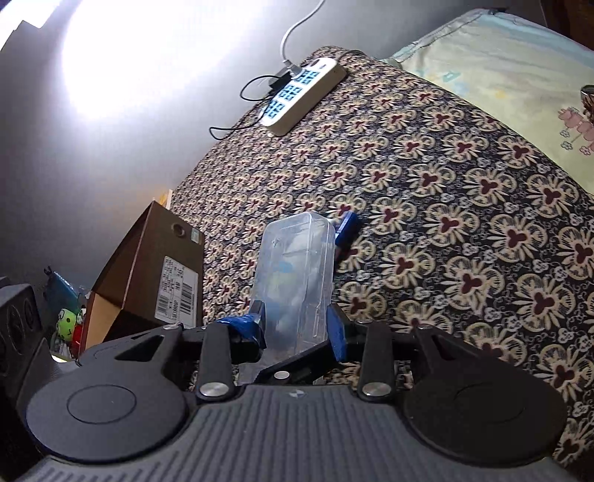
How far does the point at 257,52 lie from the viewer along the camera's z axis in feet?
1.769

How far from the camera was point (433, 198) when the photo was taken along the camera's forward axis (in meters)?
0.209

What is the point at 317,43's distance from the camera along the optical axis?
0.548 meters

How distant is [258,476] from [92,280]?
1.160m

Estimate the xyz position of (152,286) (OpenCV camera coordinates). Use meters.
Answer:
(-0.181, 0.056, 0.306)

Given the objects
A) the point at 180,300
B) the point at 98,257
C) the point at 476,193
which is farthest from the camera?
the point at 98,257

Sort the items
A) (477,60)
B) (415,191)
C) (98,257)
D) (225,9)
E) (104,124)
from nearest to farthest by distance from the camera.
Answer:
1. (415,191)
2. (477,60)
3. (225,9)
4. (104,124)
5. (98,257)

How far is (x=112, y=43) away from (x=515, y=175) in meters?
0.780

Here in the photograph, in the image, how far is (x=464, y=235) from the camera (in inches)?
6.99

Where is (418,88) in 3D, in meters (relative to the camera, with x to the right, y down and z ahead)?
(0.147, -0.187, 0.277)

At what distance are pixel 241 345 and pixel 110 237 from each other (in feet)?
3.010

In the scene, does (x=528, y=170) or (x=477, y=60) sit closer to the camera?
(x=528, y=170)

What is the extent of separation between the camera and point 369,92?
1.109 ft

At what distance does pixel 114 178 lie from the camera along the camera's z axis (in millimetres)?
656

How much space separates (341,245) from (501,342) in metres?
0.159

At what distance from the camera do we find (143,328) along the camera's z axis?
28.0cm

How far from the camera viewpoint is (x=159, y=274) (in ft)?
1.069

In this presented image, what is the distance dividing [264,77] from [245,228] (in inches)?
17.28

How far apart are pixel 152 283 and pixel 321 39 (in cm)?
64.1

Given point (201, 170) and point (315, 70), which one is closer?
point (315, 70)

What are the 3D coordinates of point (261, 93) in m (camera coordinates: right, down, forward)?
(-0.090, -0.368, 0.616)

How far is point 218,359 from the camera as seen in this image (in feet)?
0.229

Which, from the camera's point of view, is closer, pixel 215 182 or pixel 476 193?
pixel 476 193
